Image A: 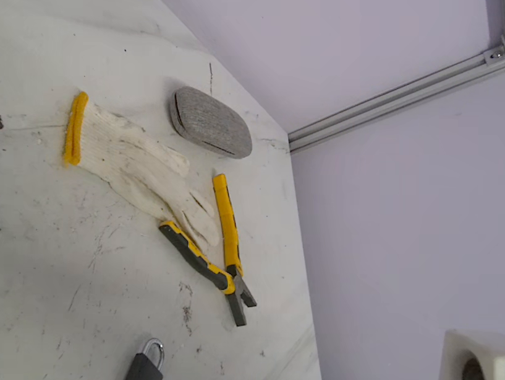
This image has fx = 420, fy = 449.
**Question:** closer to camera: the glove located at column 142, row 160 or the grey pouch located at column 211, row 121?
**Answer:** The glove is nearer.

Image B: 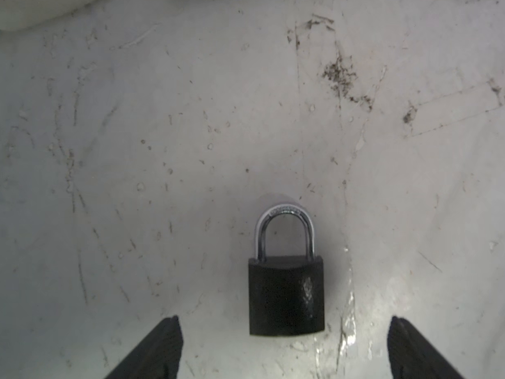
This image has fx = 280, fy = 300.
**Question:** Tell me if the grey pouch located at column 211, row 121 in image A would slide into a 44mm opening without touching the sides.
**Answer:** No.

